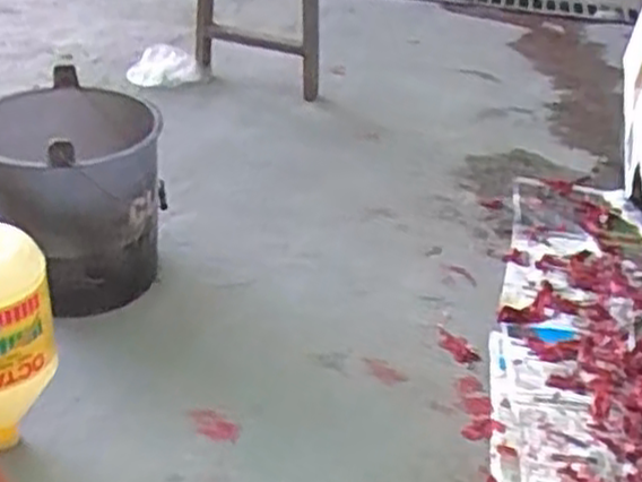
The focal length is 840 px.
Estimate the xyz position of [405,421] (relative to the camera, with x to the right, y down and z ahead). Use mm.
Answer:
(119, 255, 1193)

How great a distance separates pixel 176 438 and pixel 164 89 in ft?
3.984

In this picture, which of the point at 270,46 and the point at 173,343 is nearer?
the point at 173,343

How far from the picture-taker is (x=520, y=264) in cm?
153.3

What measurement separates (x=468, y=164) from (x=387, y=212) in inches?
11.86

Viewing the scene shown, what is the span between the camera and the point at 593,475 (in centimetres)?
111.7

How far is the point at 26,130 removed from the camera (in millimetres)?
1265

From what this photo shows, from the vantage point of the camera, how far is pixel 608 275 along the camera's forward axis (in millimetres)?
1505

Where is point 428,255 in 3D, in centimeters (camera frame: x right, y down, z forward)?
(19.7, 2.6, 154.0)

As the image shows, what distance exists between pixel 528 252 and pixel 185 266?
2.073ft

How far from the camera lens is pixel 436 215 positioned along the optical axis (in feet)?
5.499

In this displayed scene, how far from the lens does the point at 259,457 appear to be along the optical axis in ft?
3.681

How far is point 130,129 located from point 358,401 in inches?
21.60

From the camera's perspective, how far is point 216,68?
88.33 inches

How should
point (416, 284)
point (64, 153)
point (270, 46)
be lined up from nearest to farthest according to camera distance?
point (64, 153), point (416, 284), point (270, 46)

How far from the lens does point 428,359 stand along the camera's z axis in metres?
1.308

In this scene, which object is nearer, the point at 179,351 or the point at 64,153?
the point at 64,153

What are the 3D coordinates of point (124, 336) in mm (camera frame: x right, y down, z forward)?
(-317, 155, 1366)

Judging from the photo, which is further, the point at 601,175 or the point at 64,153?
the point at 601,175

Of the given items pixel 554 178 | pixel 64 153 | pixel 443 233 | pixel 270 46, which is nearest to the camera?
pixel 64 153

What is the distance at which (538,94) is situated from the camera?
2.316 meters

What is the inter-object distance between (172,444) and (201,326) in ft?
0.911

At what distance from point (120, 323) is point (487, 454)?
62.5 cm
